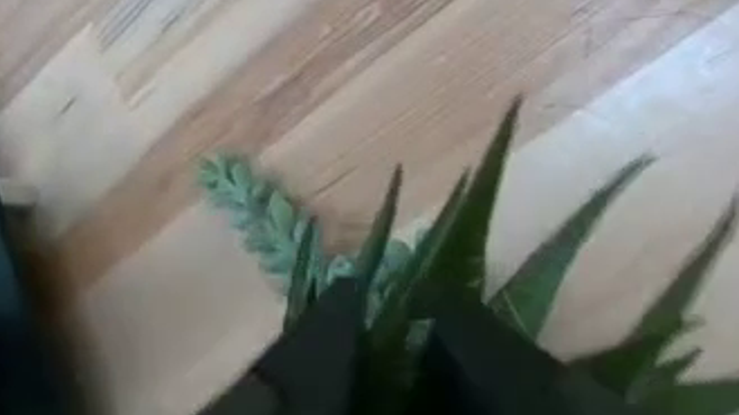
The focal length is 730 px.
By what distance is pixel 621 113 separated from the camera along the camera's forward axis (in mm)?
171

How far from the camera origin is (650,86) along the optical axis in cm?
16.8

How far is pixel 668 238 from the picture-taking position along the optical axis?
0.165 metres

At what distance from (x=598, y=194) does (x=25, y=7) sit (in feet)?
0.755

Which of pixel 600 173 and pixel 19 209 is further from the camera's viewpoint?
pixel 19 209

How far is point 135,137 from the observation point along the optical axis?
0.805 feet

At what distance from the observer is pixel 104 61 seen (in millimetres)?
255

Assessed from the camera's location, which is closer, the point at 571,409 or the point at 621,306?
the point at 571,409

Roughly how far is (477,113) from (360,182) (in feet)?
0.124

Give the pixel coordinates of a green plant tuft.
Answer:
(466, 259)

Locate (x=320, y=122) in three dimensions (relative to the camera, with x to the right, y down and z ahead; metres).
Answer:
(-0.015, -0.025, 0.210)

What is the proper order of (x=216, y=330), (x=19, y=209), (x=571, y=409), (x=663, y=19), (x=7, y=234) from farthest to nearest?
(x=19, y=209) → (x=7, y=234) → (x=216, y=330) → (x=663, y=19) → (x=571, y=409)

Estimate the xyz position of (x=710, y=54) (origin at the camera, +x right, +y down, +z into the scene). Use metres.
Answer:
(0.075, -0.034, 0.163)

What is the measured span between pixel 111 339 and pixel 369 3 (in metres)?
0.142

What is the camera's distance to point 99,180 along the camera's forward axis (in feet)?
0.830

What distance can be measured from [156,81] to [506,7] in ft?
0.399

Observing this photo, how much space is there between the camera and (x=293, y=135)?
214 millimetres

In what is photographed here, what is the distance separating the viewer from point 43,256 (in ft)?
0.868
